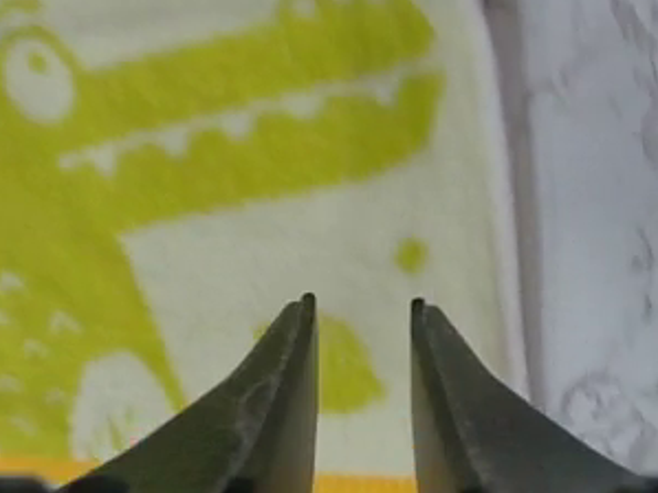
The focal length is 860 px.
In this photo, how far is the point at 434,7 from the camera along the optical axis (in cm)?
21.2

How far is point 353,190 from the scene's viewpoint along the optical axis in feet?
0.765

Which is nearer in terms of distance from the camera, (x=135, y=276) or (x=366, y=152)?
(x=366, y=152)

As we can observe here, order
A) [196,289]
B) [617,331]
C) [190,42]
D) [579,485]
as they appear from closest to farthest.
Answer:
[579,485] < [617,331] < [190,42] < [196,289]

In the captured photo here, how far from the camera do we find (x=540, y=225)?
21.8cm

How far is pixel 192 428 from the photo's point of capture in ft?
0.310

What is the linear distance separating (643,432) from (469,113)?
0.312 feet

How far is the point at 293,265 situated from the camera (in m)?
0.247

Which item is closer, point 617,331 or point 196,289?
point 617,331

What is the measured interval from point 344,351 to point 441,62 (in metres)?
0.086

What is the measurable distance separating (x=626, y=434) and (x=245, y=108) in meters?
0.134

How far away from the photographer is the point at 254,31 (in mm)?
230

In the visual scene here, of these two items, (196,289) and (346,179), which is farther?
(196,289)

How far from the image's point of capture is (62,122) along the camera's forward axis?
0.261 meters

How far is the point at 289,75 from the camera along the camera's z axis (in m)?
0.229

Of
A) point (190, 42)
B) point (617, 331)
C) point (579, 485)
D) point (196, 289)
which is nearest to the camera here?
point (579, 485)

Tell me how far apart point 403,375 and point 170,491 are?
0.170m

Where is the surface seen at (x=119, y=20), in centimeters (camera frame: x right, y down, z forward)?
(-6.0, -6.5, 24.6)

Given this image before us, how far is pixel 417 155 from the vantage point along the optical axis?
22.4 centimetres

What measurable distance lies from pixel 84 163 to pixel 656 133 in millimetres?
163

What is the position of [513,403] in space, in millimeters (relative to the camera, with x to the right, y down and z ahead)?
(22, 19, 103)

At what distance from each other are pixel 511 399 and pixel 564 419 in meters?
0.135

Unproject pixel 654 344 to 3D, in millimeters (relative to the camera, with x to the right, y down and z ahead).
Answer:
(83, 25, 216)
